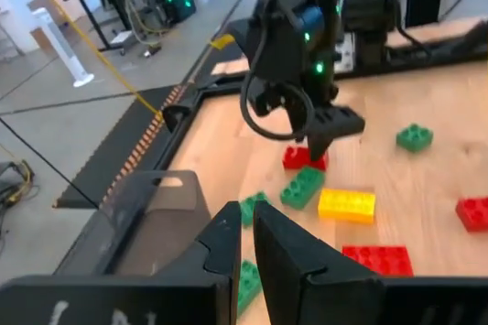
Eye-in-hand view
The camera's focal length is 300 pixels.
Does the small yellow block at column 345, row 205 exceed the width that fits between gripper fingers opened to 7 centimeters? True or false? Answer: False
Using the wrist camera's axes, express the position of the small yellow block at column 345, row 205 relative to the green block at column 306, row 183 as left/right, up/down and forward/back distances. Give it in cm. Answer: right by 3.6, down by 2.5, back by 4.5
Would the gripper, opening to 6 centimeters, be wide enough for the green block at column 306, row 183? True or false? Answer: True
